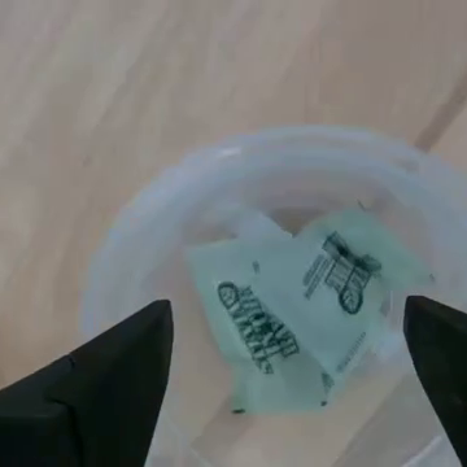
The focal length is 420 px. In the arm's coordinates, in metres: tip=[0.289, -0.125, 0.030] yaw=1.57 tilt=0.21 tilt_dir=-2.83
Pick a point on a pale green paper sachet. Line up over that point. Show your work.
Pale green paper sachet: at (283, 383)
Where the gripper would land: (284, 285)
Offset right in the picture ≈ 0.000 m
Offset up in the picture ≈ -0.033 m
Picture right, in the arm's axes = (cos(yaw), sin(yaw)) = (cos(1.57), sin(1.57)) = (0.001, 1.000)
Picture up, in the arm's axes = (-sin(yaw), cos(yaw)) = (-1.000, 0.001)
Move = offset right · picture right + offset up · picture up = 0.000 · (0.001, 1.000) + (-0.033) · (-1.000, 0.001) = (0.033, 0.000) m
Target = tip + move = (0.289, -0.125) + (0.033, 0.000) = (0.322, -0.125) m
Length of the move = √(0.033² + 0.000²) = 0.033 m
Lined up already (within 0.02 m)? 0.033 ≥ 0.02, so no
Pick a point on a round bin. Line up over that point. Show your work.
Round bin: at (291, 173)
Where the gripper would land: (284, 285)
Offset right in the picture ≈ 0.002 m
Offset up in the picture ≈ 0.036 m
Picture right, in the arm's axes = (cos(yaw), sin(yaw)) = (cos(1.57), sin(1.57)) = (0.001, 1.000)
Picture up, in the arm's axes = (-sin(yaw), cos(yaw)) = (-1.000, 0.001)
Move = offset right · picture right + offset up · picture up = 0.002 · (0.001, 1.000) + 0.036 · (-1.000, 0.001) = (-0.036, 0.002) m
Target = tip + move = (0.289, -0.125) + (-0.036, 0.002) = (0.253, -0.123) m
Length of the move = √((-0.036)² + 0.002²) = 0.036 m
Lined up already (within 0.02 m)? 0.036 ≥ 0.02, so no
